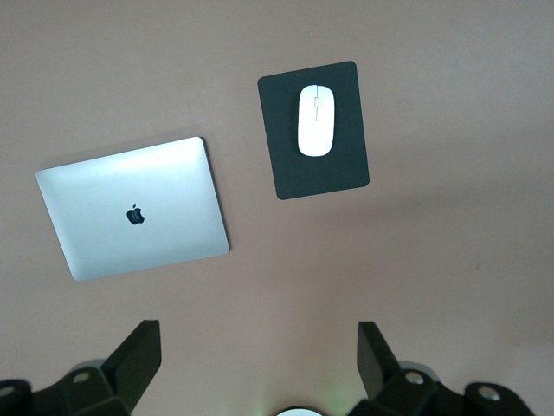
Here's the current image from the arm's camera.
Q: Based on the wrist camera image, which vertical direction must the end effector shift to point directly at the mouse @ (316, 120)? Use a full sentence. -> The gripper, to aim squarely at the mouse @ (316, 120), must move in the image up.
Lateral offset, tool tip to the mouse @ (316, 120)? Use a full sentence. -> Laterally, the mouse @ (316, 120) lies away from the gripper tips by 6.9cm to the right.
Question for the scene: gripper goes 80cm ahead in its facing direction — is the mouse @ (316, 120) still beyond it? -> No.
